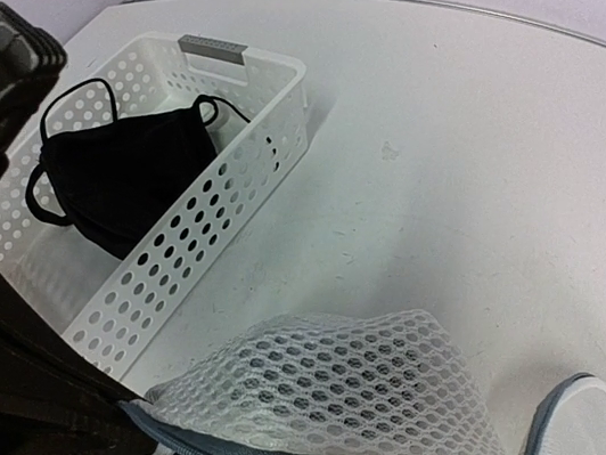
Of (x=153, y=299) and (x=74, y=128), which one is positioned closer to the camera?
(x=153, y=299)

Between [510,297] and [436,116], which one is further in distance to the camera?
[436,116]

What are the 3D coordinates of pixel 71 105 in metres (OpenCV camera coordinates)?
(-0.215, -0.116, 0.310)

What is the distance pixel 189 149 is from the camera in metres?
0.308

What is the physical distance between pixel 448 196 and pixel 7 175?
14.83 inches

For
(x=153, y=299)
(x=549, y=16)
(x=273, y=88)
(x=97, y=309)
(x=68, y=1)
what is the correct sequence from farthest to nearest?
(x=68, y=1), (x=549, y=16), (x=273, y=88), (x=153, y=299), (x=97, y=309)

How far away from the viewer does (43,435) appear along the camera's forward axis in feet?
0.303

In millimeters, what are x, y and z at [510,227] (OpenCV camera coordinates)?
(154, 0, 263)

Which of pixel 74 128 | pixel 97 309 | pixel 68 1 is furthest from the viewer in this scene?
pixel 68 1

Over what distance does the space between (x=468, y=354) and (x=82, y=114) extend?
14.98 inches

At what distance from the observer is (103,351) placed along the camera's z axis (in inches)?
8.41

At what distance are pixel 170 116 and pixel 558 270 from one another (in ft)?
1.092

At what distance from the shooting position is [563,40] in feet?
1.213

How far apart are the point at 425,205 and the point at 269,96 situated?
15.1 centimetres

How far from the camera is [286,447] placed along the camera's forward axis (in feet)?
0.206

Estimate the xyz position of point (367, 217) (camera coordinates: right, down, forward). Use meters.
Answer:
(0.048, -0.008, 0.287)

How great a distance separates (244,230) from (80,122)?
7.86 inches

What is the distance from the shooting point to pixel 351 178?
12.09 inches

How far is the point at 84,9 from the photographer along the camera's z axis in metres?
0.602

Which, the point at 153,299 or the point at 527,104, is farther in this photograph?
the point at 527,104

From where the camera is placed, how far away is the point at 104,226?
0.789ft

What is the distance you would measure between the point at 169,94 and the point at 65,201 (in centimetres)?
20.4

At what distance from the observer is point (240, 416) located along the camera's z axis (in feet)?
0.231
